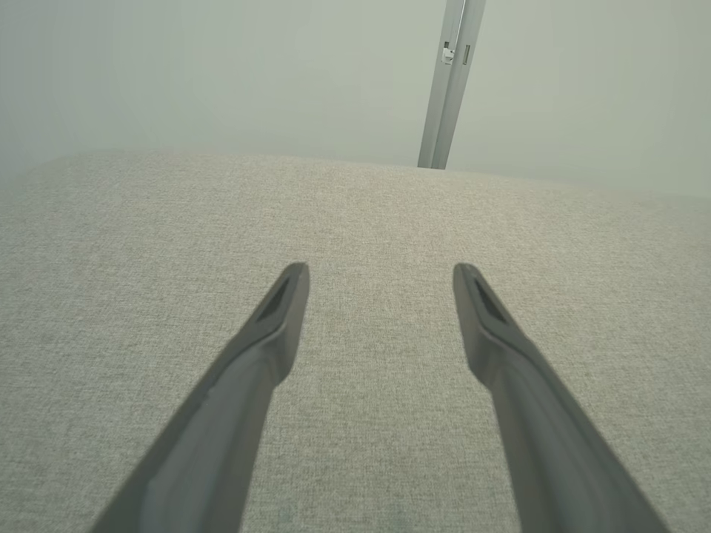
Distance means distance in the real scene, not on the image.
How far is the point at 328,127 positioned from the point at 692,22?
708 mm

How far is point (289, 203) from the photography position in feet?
1.100

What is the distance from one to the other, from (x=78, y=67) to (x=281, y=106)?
1.166 feet

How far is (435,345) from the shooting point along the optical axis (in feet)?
0.717

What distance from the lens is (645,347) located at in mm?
231

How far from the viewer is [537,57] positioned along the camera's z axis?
644 mm

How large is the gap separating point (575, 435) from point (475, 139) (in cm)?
77.8

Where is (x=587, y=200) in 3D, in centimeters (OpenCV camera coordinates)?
(27.8, -7.8, 41.9)

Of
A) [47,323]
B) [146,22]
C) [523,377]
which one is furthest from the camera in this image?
[146,22]

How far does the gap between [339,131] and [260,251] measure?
0.527m

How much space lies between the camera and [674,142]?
0.745 m

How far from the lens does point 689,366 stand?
0.223 metres

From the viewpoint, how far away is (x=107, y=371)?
18.9 centimetres

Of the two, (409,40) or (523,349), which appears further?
(409,40)

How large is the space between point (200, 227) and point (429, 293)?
0.611 feet

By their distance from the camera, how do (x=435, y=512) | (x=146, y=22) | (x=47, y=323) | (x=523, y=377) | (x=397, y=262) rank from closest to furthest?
(x=523, y=377)
(x=435, y=512)
(x=47, y=323)
(x=397, y=262)
(x=146, y=22)

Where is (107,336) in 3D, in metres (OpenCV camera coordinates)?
(-0.138, 0.039, 0.205)

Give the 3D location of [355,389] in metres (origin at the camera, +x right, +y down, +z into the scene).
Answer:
(0.000, 0.065, 0.193)

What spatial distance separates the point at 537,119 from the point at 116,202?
0.746 m

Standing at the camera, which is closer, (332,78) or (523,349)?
(523,349)

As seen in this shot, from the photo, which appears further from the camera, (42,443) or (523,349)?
(42,443)

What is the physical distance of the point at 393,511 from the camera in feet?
0.510

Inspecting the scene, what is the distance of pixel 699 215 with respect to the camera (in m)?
0.420
